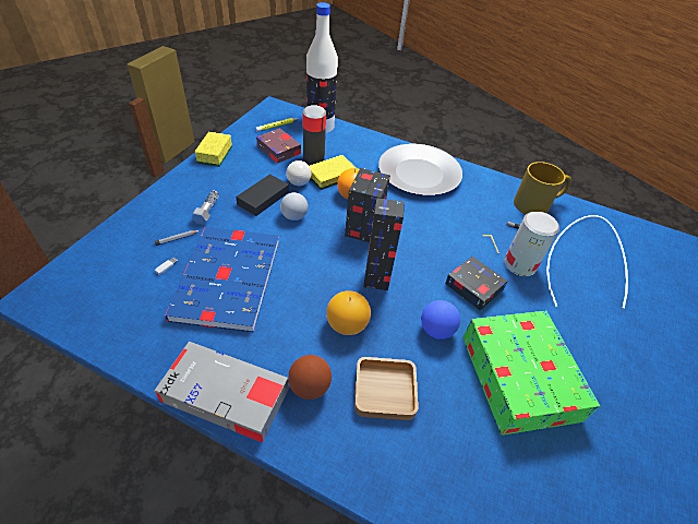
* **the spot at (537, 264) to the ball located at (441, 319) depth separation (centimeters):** 13.2
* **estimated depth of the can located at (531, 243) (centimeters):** 85.0
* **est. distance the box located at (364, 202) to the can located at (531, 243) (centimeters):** 32.1
